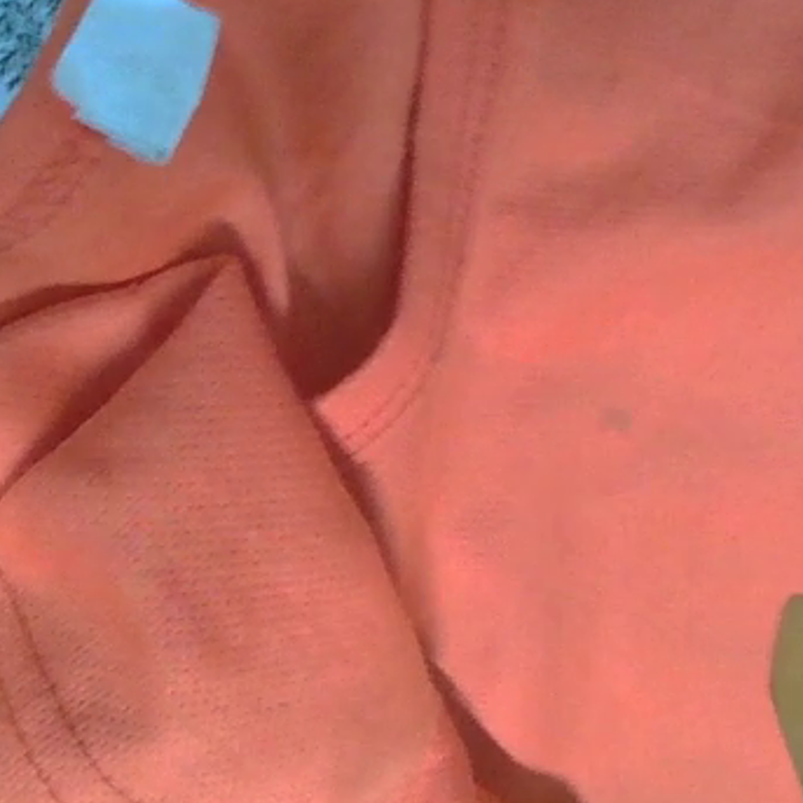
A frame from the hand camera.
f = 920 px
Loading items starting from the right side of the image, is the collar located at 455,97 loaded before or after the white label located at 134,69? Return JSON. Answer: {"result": "before"}
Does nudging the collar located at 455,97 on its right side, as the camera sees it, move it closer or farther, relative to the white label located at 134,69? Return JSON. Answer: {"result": "closer"}
